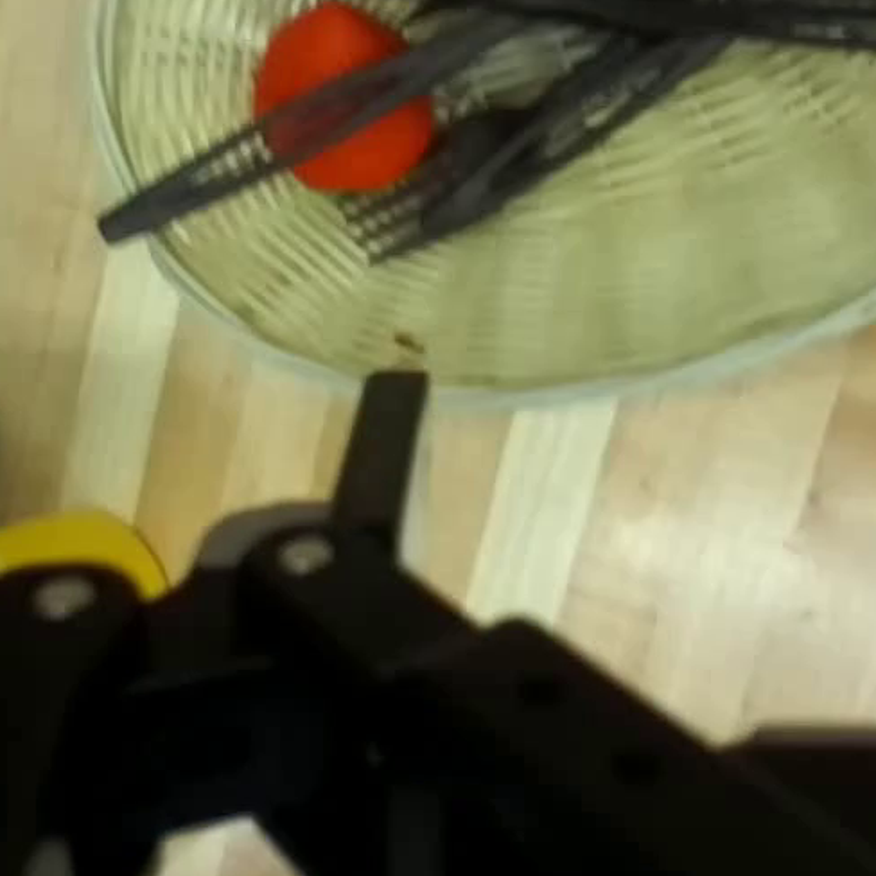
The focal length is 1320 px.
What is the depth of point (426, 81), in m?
0.30
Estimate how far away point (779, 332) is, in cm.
27.9
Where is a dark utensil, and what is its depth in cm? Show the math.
Pixel: (358, 99)
Edges: (101, 229), (521, 19)
Size in the image = sqrt((521 - 101)^2 + (229 - 19)^2) = 470 px
Actual size: about 10.5 cm
Depth = focal length * actual size / size in the image = 1320 * 10.5 / 470 = 29.5 cm
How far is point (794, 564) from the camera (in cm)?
33.6
